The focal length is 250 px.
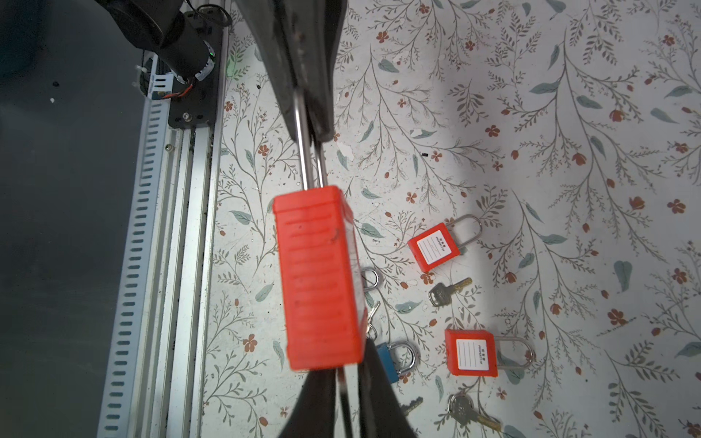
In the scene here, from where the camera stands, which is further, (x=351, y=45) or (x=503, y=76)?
(x=351, y=45)

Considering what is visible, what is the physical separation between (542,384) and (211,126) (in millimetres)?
517

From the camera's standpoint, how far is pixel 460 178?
0.32 metres

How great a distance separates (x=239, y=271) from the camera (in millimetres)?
320

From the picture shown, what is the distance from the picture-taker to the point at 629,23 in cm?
33.3

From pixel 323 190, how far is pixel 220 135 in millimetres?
360

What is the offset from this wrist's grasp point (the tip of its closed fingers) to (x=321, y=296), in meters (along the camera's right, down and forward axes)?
(-0.006, -0.029, -0.027)

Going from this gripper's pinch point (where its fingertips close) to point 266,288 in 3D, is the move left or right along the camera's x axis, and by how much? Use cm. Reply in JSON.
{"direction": "left", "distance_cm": 10.2}

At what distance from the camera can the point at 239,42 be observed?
397 millimetres

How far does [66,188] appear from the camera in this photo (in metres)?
0.37

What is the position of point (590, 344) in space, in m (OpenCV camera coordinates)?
(0.260, 0.134, 0.263)

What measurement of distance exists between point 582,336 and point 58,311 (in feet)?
2.14

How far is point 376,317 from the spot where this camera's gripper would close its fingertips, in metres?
0.21

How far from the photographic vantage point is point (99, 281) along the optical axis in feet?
1.10

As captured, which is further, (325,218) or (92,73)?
(92,73)

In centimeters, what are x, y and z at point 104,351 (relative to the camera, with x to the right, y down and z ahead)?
(-31.4, 17.0, 31.6)

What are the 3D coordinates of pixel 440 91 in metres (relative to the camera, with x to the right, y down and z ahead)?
(0.128, -0.156, 0.342)

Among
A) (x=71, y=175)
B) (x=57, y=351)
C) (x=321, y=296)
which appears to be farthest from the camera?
(x=71, y=175)

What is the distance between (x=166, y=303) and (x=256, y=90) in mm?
307

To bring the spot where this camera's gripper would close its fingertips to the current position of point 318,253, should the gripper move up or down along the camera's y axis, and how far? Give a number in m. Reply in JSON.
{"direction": "up", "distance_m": 0.040}

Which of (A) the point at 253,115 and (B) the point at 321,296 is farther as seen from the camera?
(A) the point at 253,115

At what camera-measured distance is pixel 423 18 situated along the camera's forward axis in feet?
1.21

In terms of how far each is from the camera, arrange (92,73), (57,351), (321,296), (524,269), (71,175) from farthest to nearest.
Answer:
(92,73) > (71,175) > (57,351) > (524,269) > (321,296)

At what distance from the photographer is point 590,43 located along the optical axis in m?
0.33

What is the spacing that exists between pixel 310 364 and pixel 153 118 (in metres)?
0.46

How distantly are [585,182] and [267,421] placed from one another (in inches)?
18.07

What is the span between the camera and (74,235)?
0.36 m
